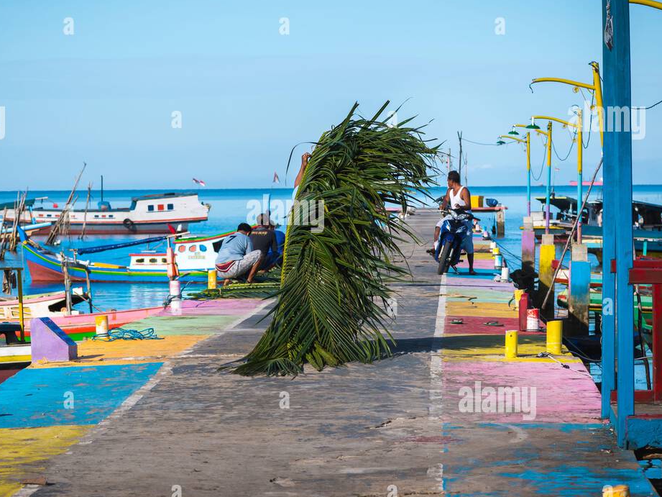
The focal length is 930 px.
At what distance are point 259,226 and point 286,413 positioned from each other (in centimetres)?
1324

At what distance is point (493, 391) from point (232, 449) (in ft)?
10.5

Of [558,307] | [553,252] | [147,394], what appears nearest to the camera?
[147,394]

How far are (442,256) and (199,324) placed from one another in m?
8.12

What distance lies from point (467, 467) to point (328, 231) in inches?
174

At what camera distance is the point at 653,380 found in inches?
321

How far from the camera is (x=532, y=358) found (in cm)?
1183

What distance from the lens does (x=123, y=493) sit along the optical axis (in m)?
6.69

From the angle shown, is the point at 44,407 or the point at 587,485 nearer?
the point at 587,485

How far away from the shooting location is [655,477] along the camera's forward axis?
12915mm

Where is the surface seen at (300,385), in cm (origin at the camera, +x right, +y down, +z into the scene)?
(-34, 152, 1033)

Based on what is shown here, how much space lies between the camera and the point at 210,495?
6.65m

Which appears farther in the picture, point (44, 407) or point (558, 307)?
point (558, 307)

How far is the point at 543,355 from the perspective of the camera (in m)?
12.0

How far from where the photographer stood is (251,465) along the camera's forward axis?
290 inches

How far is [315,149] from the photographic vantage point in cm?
1158

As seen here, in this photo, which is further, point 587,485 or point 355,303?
point 355,303

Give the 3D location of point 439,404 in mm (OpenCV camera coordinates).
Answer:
(1074, 1547, 9316)

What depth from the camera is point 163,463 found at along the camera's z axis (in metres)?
7.42

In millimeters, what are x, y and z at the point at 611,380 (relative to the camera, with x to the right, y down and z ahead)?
(2513, 1188, 8510)

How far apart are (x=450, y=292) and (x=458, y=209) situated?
6.56ft

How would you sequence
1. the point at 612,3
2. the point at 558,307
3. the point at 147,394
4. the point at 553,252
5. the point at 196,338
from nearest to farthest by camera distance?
the point at 612,3, the point at 147,394, the point at 196,338, the point at 553,252, the point at 558,307

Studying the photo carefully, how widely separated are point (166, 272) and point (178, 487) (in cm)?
4131
